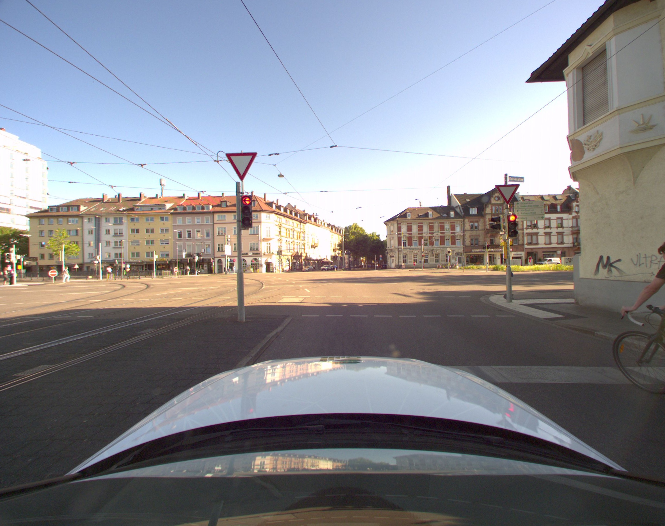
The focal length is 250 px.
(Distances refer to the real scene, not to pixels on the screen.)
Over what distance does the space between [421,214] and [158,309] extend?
57995 mm

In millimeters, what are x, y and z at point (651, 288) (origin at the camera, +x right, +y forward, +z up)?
(3441, 2725, -292)

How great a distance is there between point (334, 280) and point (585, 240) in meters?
14.8

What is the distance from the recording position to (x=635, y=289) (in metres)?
2.80

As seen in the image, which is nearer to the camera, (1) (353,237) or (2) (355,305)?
(2) (355,305)

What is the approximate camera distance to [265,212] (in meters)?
58.5

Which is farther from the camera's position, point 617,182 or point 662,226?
point 617,182

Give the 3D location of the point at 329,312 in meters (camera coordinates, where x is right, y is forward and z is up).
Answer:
(-0.22, 7.56, -1.54)

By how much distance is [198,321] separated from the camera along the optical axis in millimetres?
6246

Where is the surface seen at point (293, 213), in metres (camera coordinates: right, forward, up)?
(-12.79, 72.85, 13.83)

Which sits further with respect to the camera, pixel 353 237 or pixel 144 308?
pixel 353 237

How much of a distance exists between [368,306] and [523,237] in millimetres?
64187

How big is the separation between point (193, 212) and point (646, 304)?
6731cm

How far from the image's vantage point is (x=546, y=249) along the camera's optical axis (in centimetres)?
5684

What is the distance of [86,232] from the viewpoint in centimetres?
5869

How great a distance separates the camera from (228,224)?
191 feet

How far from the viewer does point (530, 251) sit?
56.9m

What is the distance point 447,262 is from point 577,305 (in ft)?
175

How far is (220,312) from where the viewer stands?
7.66 meters

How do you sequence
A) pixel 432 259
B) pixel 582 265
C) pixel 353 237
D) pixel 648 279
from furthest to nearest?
pixel 353 237 > pixel 432 259 > pixel 582 265 > pixel 648 279

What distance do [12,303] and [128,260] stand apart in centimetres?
5814

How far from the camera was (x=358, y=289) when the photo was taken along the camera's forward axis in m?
13.6

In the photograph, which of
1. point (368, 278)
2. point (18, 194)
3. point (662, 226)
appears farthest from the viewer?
point (18, 194)
